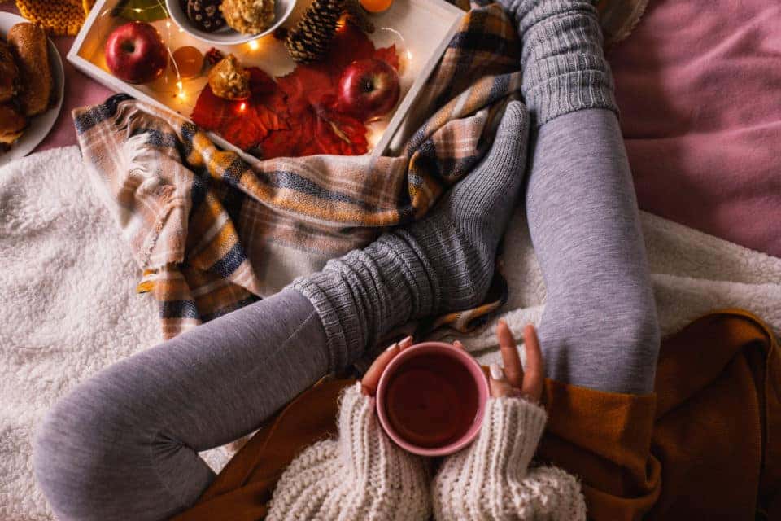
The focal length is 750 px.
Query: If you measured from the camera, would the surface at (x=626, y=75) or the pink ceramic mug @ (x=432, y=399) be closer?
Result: the pink ceramic mug @ (x=432, y=399)
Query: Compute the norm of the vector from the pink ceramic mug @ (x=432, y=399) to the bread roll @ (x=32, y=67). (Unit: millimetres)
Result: 582 mm
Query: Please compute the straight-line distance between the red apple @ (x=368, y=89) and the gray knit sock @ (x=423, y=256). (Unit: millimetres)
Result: 190 mm
